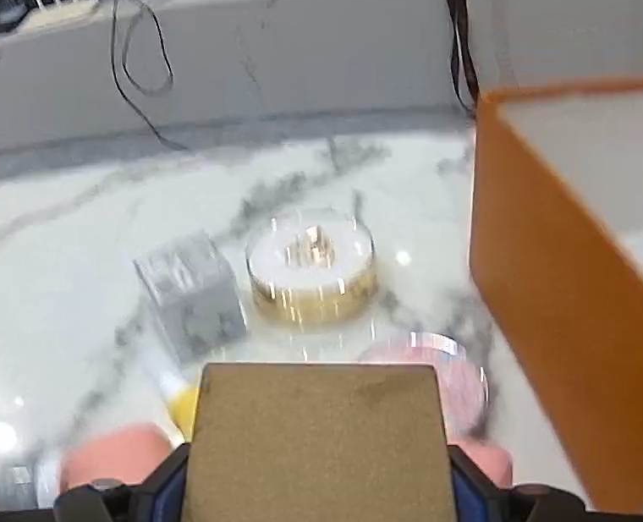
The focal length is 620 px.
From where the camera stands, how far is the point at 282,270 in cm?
35.5

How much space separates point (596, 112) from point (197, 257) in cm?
23.3

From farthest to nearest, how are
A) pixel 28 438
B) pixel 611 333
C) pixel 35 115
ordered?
1. pixel 35 115
2. pixel 28 438
3. pixel 611 333

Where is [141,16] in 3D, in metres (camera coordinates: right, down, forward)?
(-0.391, -0.542, 1.292)

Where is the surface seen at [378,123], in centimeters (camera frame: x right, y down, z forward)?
(12.5, -30.2, 137.8)

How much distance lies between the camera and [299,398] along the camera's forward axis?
0.128m

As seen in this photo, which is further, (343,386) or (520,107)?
(520,107)

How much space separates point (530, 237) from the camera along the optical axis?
280 mm

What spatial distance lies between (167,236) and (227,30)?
3.294 ft

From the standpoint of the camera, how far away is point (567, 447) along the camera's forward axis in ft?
0.899

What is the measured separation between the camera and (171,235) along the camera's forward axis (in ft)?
1.444

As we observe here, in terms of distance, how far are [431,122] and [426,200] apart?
970mm

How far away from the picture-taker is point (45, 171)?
1417 mm

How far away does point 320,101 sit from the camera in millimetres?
1412

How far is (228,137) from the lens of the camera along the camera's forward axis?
4.605 ft

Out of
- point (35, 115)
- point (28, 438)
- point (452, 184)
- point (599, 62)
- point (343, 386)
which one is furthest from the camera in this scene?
point (35, 115)

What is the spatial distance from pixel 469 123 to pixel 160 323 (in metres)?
1.153

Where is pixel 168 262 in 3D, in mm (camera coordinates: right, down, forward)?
(-83, 0, 340)

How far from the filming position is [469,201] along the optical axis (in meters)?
0.436

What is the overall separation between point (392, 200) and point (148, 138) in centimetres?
114.1

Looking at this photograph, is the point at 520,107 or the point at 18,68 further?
the point at 18,68

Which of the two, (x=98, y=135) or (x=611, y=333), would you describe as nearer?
(x=611, y=333)

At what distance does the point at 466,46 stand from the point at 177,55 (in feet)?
2.078
